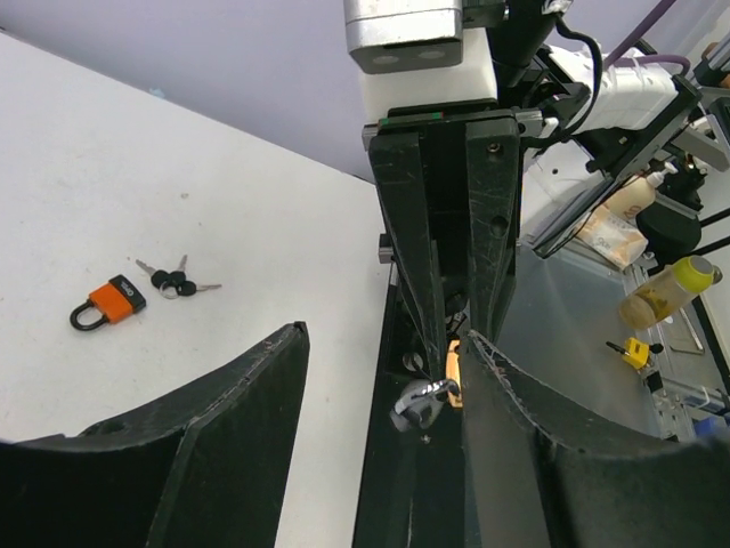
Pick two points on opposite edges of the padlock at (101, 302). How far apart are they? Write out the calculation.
Physical span ≈ 4.3 cm
Endpoints: (94, 291), (115, 322)
Apparent span = sqrt((115 - 94)^2 + (322 - 291)^2) = 37 px
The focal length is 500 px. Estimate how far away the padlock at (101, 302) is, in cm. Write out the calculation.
Depth = focal length * physical span / apparent span = 500 * 4.3 / 37 = 58.1 cm
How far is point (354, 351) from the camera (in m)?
0.66
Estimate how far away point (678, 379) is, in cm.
88.0
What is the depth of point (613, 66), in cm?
41.6
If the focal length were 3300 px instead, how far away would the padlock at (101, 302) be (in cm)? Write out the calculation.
Depth = focal length * physical span / apparent span = 3300 * 4.3 / 37 = 383.5 cm
